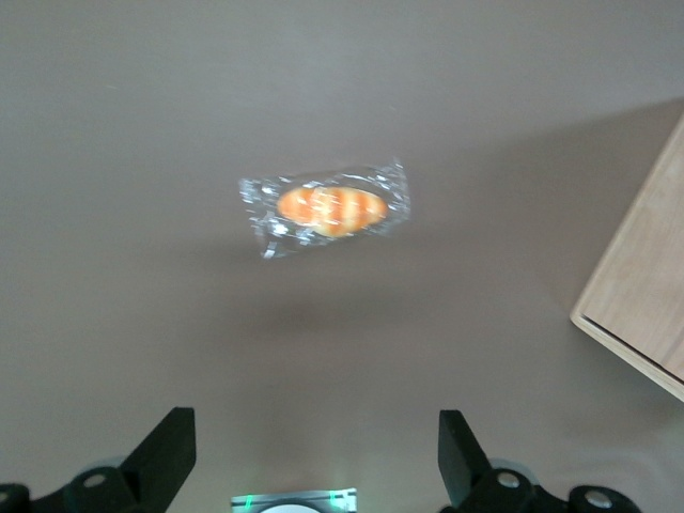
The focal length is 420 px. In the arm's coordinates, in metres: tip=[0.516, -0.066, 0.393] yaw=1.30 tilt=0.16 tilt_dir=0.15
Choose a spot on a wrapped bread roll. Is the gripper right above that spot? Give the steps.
Wrapped bread roll: at (327, 208)
Where the gripper would land: (313, 218)
Gap right in the image ≈ 0.016 m
Gap up in the image ≈ 0.012 m
Image right, in the arm's axes = (cos(yaw), sin(yaw)) = (cos(1.30), sin(1.30)) = (0.267, 0.964)
Image up, in the arm's axes = (-sin(yaw), cos(yaw)) = (-0.964, 0.267)
Move = gap right × image right + gap up × image up = 0.016 × (0.267, 0.964) + 0.012 × (-0.964, 0.267) = (-0.007, 0.019) m
Target = tip + move = (0.516, -0.066) + (-0.007, 0.019) = (0.509, -0.047) m
Distance to move = √((-0.007)² + 0.019²) = 0.02025 m
Lined up (within 0.02 m)? 0.02025 ≥ 0.02, so no
